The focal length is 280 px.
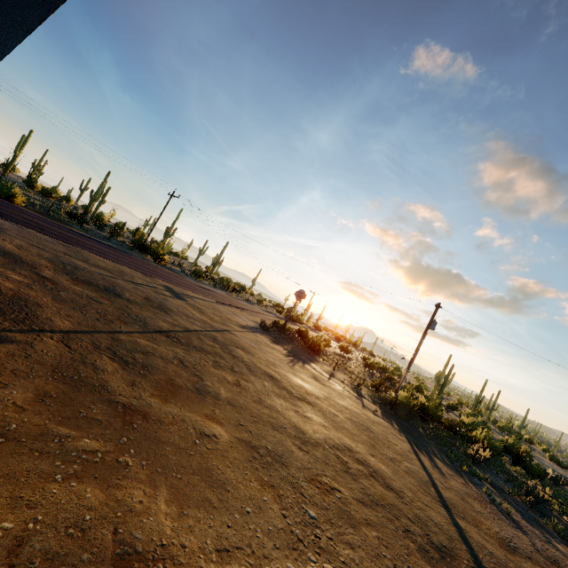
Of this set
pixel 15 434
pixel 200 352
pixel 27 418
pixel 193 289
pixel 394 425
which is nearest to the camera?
pixel 15 434

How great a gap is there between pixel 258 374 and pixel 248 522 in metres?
7.13

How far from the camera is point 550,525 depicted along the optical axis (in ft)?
39.8

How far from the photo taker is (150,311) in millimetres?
12102

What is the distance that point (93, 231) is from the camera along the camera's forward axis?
2991cm

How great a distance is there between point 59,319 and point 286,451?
21.8ft

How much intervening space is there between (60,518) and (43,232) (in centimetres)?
1704

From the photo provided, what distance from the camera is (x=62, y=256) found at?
41.9 ft

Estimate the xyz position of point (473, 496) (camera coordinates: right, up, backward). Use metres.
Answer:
(7.18, -8.06, -10.77)

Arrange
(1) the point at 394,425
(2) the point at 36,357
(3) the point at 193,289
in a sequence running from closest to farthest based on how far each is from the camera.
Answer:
(2) the point at 36,357 → (1) the point at 394,425 → (3) the point at 193,289

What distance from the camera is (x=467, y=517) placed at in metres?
8.55

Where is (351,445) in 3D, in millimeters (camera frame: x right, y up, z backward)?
(2189, -5222, -9156)

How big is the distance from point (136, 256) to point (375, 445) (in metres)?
26.5

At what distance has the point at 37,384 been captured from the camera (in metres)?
4.79

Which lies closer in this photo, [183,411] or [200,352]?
[183,411]

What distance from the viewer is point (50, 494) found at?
320 centimetres

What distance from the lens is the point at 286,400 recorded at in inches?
403

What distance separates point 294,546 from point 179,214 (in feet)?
177

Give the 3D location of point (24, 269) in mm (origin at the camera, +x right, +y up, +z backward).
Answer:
(-8569, 483, -9375)

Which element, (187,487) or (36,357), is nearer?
(187,487)

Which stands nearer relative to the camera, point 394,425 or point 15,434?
point 15,434

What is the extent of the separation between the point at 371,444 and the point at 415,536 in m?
4.37

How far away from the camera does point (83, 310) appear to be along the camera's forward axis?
8781 mm
